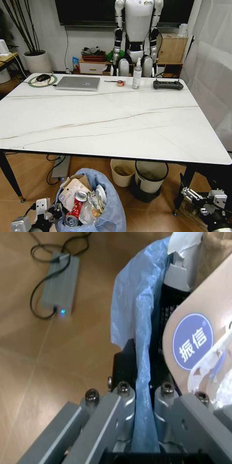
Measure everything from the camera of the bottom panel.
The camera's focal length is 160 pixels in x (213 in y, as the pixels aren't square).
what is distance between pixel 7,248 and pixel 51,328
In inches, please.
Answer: 16.4 inches
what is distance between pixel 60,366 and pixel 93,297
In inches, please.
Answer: 12.9 inches
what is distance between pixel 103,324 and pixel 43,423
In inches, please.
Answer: 16.8 inches
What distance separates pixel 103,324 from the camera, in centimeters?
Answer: 81.5 centimeters
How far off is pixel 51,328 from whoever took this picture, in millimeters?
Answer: 748 millimeters
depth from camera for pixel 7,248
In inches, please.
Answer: 32.8 inches
